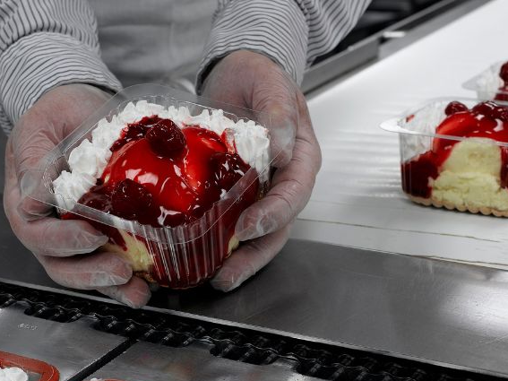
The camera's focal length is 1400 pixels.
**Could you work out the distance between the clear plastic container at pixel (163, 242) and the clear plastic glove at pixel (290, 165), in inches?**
4.6

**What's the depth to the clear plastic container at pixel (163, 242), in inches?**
32.0

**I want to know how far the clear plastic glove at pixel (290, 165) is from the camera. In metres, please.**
0.890

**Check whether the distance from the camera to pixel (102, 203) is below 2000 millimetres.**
Yes

